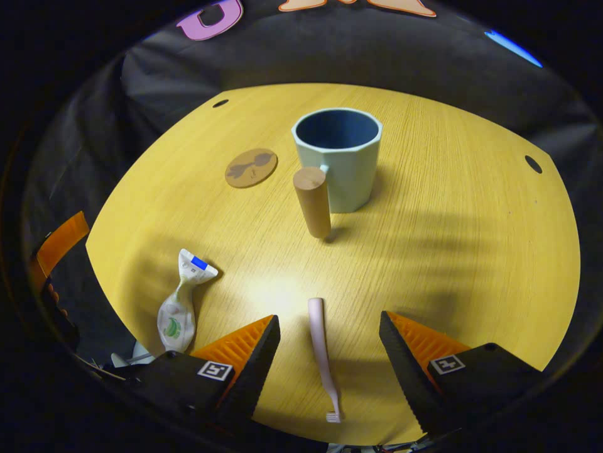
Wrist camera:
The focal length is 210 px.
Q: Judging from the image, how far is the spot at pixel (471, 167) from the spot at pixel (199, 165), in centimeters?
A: 45.4 centimeters
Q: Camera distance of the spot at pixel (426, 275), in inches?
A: 6.5 inches
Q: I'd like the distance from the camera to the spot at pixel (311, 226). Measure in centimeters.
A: 16.9 centimeters
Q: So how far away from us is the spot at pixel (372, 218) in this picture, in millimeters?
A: 205 millimeters
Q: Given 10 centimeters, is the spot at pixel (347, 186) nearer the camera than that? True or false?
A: False
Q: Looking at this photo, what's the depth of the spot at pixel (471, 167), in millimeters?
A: 212 millimeters
